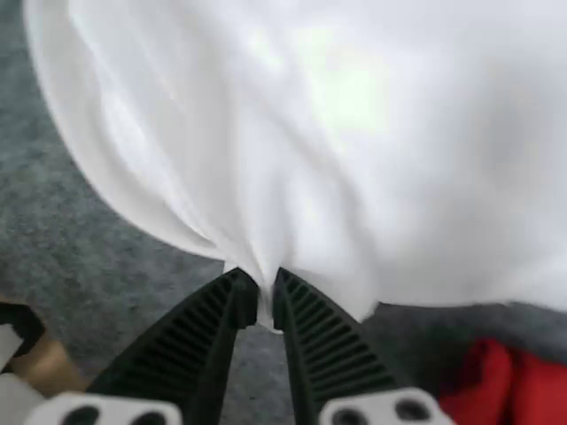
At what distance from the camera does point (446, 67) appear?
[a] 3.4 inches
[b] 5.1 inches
b
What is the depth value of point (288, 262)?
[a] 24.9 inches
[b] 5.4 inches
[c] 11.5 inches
b
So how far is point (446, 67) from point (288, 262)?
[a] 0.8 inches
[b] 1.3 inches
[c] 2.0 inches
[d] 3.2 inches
d
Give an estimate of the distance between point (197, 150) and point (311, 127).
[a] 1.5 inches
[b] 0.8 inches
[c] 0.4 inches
a
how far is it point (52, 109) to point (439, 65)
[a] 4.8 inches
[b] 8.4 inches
a
